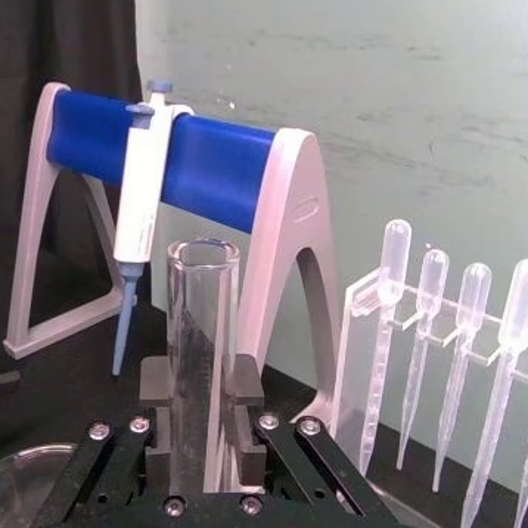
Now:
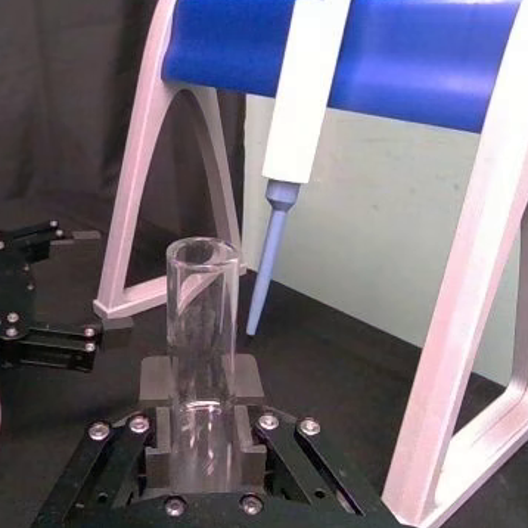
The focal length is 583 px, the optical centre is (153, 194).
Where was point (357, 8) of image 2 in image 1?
[178, 130]
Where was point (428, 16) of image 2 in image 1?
[221, 144]
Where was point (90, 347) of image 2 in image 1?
out of view
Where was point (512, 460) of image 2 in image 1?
hidden
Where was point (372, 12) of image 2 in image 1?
[189, 134]
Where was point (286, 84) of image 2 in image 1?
[126, 191]
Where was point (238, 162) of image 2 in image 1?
hidden
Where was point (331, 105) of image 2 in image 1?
[163, 201]
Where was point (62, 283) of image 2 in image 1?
out of view
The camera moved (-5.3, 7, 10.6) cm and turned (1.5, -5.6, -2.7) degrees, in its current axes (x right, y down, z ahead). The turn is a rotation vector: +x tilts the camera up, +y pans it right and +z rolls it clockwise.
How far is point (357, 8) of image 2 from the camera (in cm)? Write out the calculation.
Same point in image 1: (178, 130)
Lens distortion: small
Without the rotation = (178, 130) rotated by (-1.5, 5.6, 2.7) degrees = (238, 147)
Disparity in y = 147 - 8 = 139 px
Pixels from centre = 147 - 194 = -47 px
Depth = (focal length * move down - pixels from centre * move ahead) / disparity = (583 * 7 - (-47) * 10.6) / 139 = (4081 - (-498.2)) / 139 = 4579.2 / 139 = 32.9 cm
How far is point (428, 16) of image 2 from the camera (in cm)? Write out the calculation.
Same point in image 1: (221, 144)
Lens distortion: small
Without the rotation = (221, 144) rotated by (-1.5, 5.6, 2.7) degrees = (281, 163)
Disparity in x = 281 - 428 = -147 px
Pixels from centre = 281 - 153 = 128 px
Depth = (focal length * move right - pixels from centre * move ahead) / disparity = (583 * (-5.3) - 128 * 10.6) / (-147) = (-3089.9 - 1356.8) / (-147) = -4446.7 / (-147) = 30.2 cm
